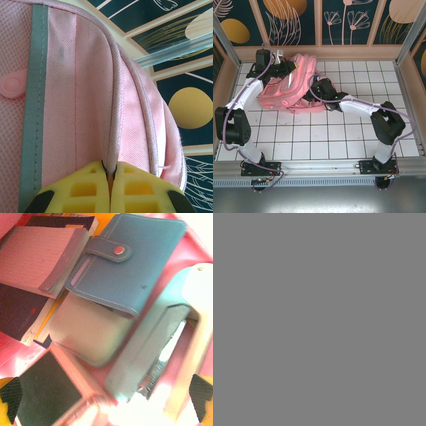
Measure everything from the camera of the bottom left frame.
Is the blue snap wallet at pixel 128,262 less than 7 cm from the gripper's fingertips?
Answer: nope
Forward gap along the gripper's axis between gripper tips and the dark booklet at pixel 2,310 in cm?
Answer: 13.2 cm
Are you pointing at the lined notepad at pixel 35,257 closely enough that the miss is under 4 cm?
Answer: nope
